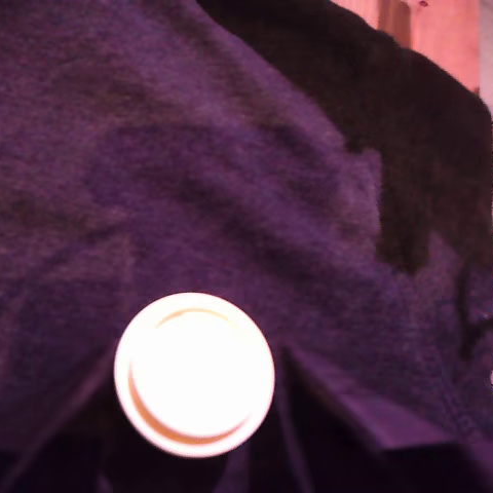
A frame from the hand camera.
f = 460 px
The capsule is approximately 0.036 m in width.
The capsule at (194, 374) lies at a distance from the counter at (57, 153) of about 0.100 m.
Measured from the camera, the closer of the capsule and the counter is the capsule.
